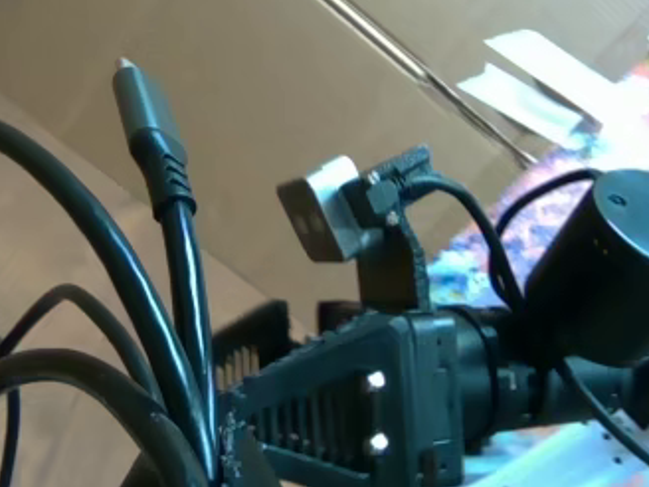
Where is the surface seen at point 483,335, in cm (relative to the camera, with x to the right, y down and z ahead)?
(6.6, 3.9, 29.3)

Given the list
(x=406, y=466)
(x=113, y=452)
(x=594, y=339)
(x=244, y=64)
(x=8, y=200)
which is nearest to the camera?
(x=406, y=466)

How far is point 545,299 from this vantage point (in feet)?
0.94

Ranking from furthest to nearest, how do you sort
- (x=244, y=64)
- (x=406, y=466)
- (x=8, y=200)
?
(x=244, y=64), (x=8, y=200), (x=406, y=466)

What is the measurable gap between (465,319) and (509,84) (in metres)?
0.76

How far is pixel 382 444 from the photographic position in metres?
0.22

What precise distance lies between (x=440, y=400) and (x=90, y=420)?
46.5cm

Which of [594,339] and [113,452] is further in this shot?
[113,452]

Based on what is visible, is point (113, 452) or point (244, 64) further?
point (244, 64)

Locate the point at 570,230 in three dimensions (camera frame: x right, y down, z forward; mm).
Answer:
(96, -5, 275)

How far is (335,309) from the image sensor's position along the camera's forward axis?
11.71 inches

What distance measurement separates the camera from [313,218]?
28.1cm

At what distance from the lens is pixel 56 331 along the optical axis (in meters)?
0.66

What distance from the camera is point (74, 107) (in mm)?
968

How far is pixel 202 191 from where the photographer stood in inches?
40.46

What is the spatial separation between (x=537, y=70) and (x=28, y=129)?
764mm

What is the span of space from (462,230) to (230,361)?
81.5 centimetres

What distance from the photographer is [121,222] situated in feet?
3.06

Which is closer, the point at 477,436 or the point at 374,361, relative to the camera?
the point at 374,361

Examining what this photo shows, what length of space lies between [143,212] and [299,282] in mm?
288

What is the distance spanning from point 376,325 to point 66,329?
538 mm

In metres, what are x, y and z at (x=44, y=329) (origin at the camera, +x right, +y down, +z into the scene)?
(-0.296, 0.092, 0.644)

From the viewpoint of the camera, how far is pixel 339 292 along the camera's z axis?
110.8 cm
